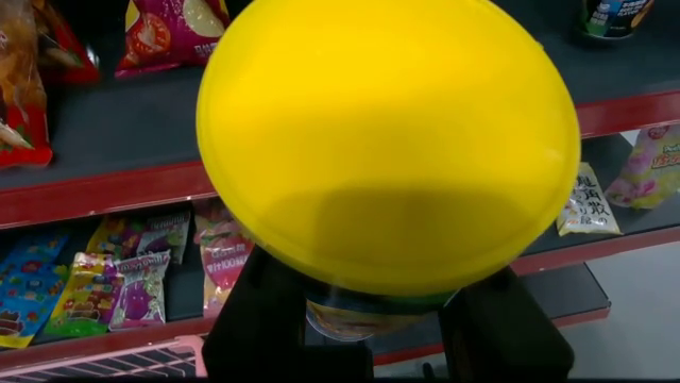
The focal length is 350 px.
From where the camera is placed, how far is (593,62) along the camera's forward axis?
405 mm

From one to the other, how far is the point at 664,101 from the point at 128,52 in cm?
61.0

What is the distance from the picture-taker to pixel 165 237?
2.451ft

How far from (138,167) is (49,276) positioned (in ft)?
1.976

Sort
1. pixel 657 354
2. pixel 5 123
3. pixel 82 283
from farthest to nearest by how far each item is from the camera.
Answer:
pixel 657 354 → pixel 82 283 → pixel 5 123

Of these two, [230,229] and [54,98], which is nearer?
[54,98]

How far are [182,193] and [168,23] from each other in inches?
8.15

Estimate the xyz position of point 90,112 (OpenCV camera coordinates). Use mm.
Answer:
(-290, -98, 396)

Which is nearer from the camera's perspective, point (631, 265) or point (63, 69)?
point (63, 69)

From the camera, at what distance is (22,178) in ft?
1.100

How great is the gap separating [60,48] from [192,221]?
1.411 feet

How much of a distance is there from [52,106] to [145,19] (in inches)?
5.93

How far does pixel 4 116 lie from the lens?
1.098ft

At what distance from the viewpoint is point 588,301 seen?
1.068 meters

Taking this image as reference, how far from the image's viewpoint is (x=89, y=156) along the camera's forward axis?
1.141 ft

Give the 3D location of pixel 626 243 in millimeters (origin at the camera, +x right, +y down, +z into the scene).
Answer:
(624, 101, 759)

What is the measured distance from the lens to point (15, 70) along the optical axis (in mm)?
354

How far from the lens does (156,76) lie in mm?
438

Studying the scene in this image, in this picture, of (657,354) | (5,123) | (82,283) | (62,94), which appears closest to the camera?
(5,123)

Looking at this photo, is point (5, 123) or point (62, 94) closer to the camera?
point (5, 123)

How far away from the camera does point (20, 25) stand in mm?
368

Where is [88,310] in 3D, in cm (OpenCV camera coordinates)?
(-49.2, 21.9, 66.7)

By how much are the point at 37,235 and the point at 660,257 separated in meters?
1.892
